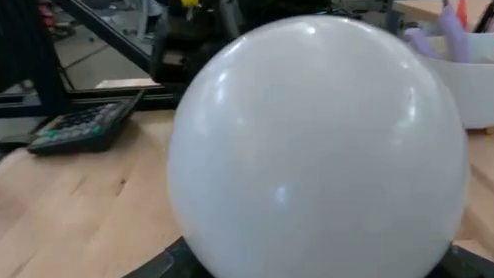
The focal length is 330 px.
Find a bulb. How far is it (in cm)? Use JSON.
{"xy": [319, 168], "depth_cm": 5.3}
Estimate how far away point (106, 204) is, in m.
0.34
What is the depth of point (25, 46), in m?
0.49
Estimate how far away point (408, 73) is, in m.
0.06
